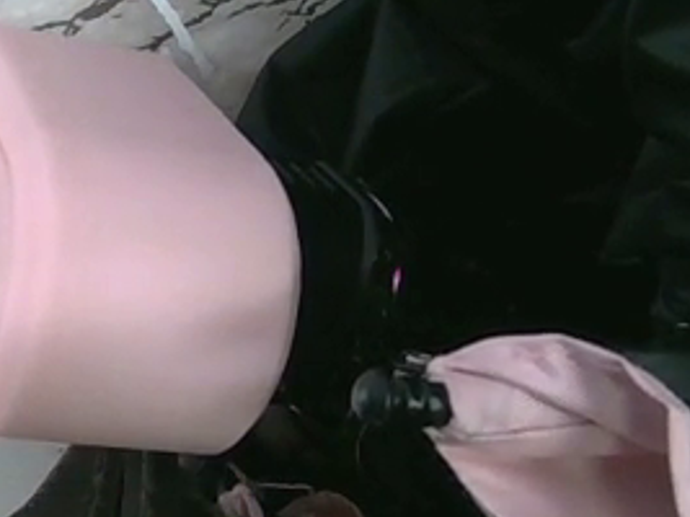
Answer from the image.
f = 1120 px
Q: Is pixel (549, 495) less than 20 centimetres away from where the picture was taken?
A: yes
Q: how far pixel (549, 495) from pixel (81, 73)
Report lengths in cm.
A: roughly 6.7 centimetres
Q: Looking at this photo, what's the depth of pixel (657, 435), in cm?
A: roughly 11.6 centimetres
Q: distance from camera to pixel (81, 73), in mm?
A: roughly 121 millimetres
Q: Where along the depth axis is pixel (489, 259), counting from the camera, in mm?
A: roughly 144 millimetres
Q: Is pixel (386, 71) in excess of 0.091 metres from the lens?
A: yes
